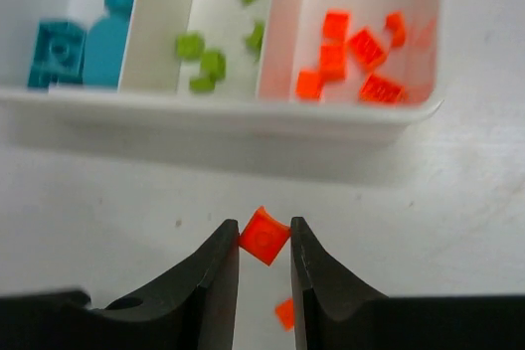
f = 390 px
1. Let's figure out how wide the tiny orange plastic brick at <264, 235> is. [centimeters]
approximately 1.5 centimeters
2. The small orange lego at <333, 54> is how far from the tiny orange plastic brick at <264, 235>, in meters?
approximately 0.148 meters
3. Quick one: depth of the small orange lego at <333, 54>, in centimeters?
approximately 24.7 centimeters
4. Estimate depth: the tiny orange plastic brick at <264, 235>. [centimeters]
approximately 14.3 centimeters
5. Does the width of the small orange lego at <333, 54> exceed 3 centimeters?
no
